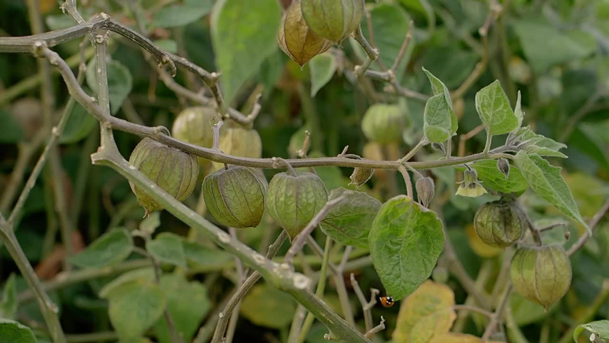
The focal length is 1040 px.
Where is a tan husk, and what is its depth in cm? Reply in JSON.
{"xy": [163, 171], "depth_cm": 46.8}
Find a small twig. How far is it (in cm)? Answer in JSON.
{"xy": [463, 273], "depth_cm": 71.2}
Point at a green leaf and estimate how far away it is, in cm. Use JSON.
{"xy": [405, 245], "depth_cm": 47.1}
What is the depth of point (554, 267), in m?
0.556
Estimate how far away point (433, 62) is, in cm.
84.7
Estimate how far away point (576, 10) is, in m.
0.976
